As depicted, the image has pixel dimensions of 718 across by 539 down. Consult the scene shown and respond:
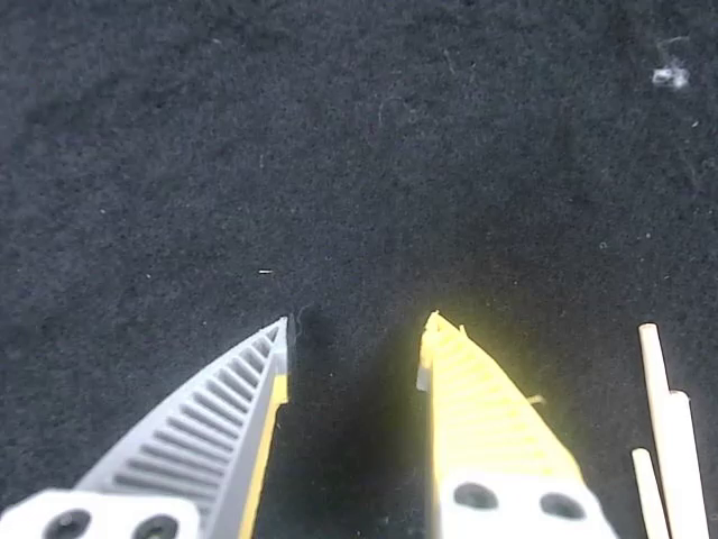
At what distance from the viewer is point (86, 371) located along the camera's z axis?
0.12 m

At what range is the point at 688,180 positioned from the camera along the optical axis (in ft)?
0.46

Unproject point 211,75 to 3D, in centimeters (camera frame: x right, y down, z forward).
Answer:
(-3.1, -4.3, 11.8)

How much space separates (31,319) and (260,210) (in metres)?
0.06

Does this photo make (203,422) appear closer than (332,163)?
Yes

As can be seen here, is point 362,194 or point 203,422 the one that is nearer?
point 203,422

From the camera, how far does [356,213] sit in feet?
0.42

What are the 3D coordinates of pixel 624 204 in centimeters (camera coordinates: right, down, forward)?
(7.6, -1.6, 13.9)

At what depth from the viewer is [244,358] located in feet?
0.33

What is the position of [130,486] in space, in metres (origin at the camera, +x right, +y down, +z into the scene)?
(-0.030, 0.031, 0.071)

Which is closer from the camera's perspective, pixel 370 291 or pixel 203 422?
pixel 203 422

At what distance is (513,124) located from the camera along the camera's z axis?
13.1 centimetres

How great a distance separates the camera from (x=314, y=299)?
0.425 ft

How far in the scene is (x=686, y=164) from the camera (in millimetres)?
140

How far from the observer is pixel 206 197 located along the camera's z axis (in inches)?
4.81

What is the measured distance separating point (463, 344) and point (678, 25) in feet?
0.34

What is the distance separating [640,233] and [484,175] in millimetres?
48

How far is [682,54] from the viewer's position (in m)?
0.14

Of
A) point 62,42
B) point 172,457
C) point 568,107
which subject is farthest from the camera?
point 568,107

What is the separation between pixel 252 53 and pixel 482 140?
6.0 centimetres

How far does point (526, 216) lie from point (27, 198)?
12.1 centimetres

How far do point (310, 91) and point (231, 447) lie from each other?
0.08 metres

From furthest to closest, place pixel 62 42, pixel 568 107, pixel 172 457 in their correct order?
pixel 568 107
pixel 62 42
pixel 172 457
